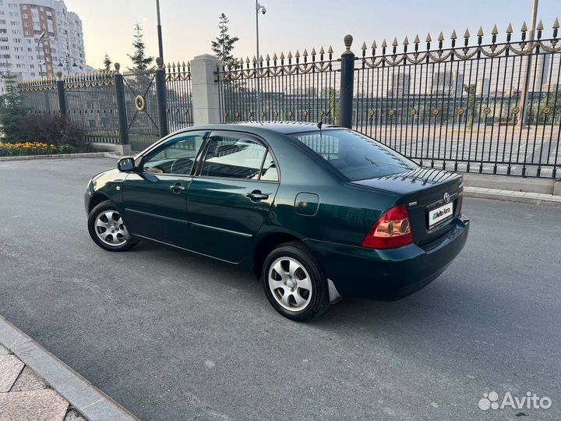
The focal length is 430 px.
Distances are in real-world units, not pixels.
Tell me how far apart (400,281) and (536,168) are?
9.70 metres

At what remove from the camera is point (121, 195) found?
192 inches

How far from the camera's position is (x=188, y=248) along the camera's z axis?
14.1 feet

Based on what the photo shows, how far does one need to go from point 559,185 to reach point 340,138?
6026 mm

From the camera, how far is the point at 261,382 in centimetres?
276

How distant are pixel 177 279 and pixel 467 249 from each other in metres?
3.47

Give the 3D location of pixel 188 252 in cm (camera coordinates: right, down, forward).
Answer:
(-93, 43, 434)

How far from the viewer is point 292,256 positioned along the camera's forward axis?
340cm

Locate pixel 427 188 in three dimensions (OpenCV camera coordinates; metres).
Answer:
(1.14, -0.17, 3.31)

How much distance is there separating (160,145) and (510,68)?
306 inches

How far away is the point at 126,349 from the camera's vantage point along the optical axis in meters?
3.16

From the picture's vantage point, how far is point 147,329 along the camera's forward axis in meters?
3.45

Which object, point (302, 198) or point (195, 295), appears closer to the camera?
point (302, 198)

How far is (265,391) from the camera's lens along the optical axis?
267 cm

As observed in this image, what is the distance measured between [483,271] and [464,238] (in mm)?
990

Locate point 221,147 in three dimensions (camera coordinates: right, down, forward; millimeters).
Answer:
(-562, -599, 4082)

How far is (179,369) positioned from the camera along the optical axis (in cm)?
291

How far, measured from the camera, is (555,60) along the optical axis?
25.8 feet

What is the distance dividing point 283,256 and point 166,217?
1532 mm

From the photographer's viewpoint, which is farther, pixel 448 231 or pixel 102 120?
pixel 102 120

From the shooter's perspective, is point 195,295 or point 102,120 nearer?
point 195,295

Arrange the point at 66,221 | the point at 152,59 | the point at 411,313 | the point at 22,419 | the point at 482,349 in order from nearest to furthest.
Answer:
1. the point at 22,419
2. the point at 482,349
3. the point at 411,313
4. the point at 66,221
5. the point at 152,59

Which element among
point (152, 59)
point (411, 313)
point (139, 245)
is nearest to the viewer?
point (411, 313)
